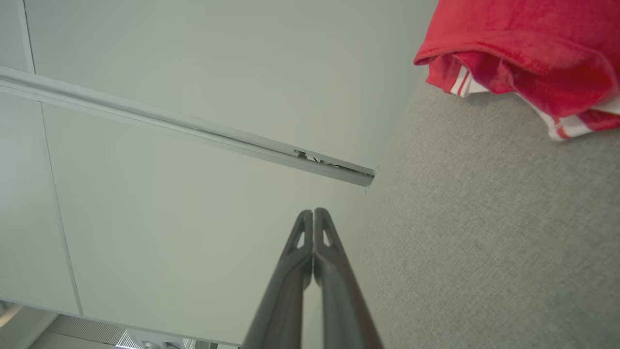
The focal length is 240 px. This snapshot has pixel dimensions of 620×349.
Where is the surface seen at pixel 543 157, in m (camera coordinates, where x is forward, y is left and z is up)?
(0.148, -0.153, 0.023)

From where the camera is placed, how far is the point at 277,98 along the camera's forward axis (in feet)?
2.211

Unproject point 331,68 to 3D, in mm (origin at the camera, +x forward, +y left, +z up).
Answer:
(641, -62, 338)

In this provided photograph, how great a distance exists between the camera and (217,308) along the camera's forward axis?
1.056m

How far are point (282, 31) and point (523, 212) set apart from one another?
2.141ft

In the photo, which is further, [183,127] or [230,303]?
[230,303]

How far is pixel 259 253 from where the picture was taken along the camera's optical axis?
0.924 meters

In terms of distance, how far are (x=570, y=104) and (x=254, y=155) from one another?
706 millimetres

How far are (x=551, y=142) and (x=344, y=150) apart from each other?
1.999 ft

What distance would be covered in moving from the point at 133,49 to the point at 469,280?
2.802 ft

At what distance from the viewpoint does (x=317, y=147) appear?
0.739 meters

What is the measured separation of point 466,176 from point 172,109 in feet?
2.465

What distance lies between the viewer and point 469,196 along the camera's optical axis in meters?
0.199

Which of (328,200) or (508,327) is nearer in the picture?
(508,327)

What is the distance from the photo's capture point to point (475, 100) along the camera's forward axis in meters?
0.222

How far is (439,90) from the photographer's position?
0.291m

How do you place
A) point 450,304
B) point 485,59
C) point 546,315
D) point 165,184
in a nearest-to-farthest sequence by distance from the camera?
1. point 546,315
2. point 485,59
3. point 450,304
4. point 165,184

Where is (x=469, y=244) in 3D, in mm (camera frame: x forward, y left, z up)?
(185, -127, -40)

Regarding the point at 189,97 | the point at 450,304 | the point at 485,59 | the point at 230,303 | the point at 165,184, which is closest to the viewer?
the point at 485,59

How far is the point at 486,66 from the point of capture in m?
0.149

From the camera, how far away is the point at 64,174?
77.0 cm

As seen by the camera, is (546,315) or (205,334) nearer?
(546,315)

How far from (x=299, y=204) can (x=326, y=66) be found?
431 millimetres
